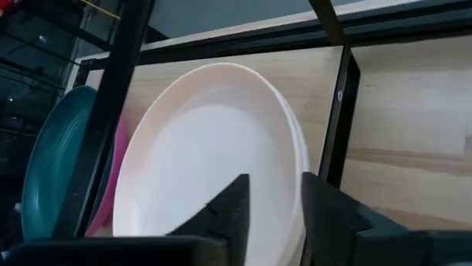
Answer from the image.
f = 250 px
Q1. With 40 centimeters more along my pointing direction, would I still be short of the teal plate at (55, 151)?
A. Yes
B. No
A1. B

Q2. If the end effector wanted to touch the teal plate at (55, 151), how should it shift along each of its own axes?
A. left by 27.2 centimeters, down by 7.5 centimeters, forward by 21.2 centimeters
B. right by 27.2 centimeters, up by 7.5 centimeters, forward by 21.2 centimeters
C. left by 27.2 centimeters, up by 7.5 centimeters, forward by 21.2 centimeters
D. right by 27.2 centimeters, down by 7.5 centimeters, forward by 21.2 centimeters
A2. A

